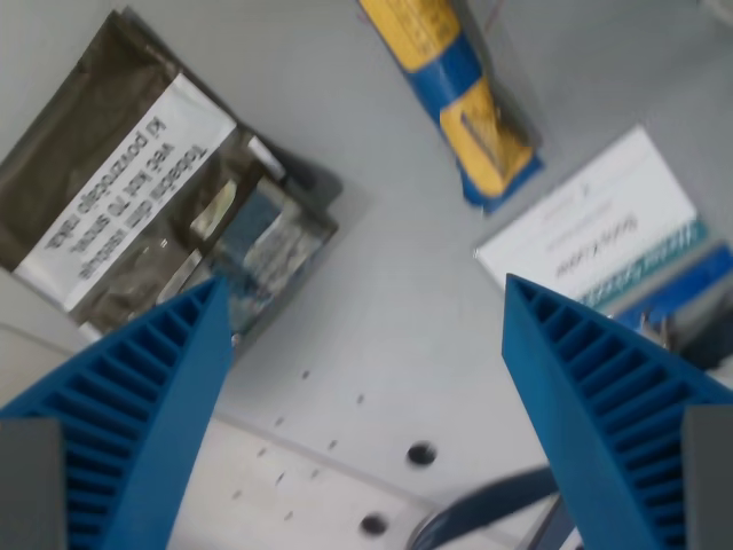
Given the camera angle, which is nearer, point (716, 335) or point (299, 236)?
point (299, 236)

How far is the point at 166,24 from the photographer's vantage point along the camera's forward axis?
0.331m

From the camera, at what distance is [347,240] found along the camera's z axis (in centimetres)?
37.3

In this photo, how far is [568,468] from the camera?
123mm

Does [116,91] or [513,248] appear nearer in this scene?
[116,91]

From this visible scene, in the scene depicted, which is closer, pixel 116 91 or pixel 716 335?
pixel 116 91

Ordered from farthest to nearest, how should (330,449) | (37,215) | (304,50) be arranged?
(330,449)
(37,215)
(304,50)

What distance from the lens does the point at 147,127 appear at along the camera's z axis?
0.346 meters

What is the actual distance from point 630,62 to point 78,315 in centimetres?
31.7

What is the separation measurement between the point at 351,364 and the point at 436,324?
0.183ft

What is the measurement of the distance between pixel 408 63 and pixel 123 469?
24.9cm

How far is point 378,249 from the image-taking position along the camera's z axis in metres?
0.376

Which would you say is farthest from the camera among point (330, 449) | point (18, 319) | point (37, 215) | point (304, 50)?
point (330, 449)

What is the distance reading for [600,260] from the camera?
1.236ft

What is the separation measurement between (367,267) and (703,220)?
180mm

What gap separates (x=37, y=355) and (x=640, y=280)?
1.119 feet

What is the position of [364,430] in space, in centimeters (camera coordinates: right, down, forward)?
(-0.4, 9.0, 42.2)

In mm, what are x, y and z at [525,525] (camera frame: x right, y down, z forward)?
(100, 158, 452)

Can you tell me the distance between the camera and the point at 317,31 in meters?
0.332

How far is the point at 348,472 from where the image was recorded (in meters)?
0.434

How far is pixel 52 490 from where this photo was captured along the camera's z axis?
0.291 ft

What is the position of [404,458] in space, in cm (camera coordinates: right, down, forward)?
(2.1, 11.0, 43.0)

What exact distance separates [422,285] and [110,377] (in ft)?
0.905
